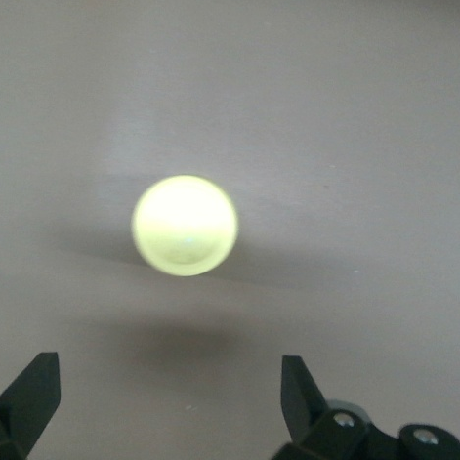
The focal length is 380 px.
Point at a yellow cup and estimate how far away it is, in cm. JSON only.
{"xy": [185, 227], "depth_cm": 20.6}
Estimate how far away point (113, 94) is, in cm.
28.6
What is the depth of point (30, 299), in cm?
29.1
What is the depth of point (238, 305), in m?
0.29
